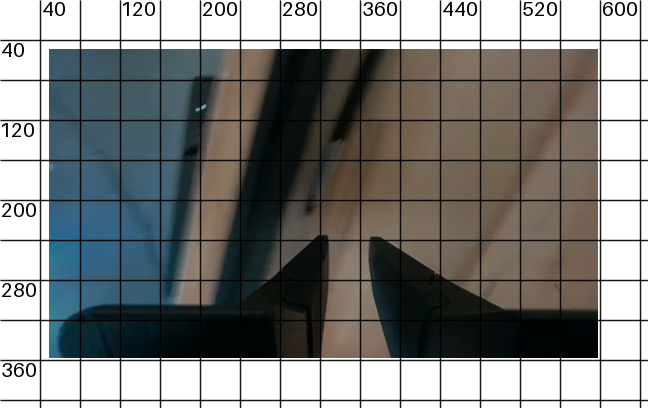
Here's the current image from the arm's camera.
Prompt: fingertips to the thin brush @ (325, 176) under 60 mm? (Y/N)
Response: Y

